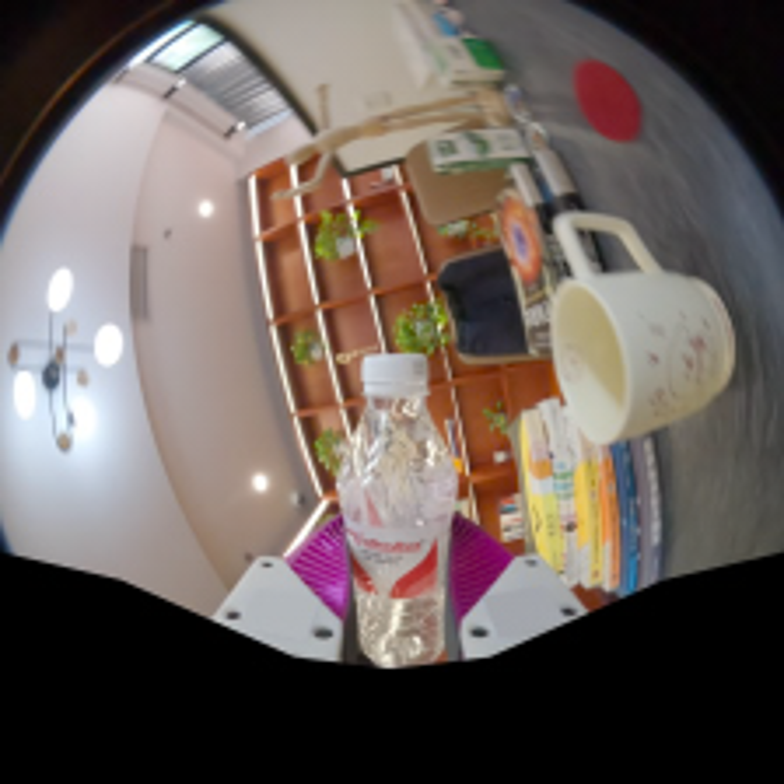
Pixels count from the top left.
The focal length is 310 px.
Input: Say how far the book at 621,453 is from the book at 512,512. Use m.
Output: 2.034
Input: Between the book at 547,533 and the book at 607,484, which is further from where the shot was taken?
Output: book at 547,533
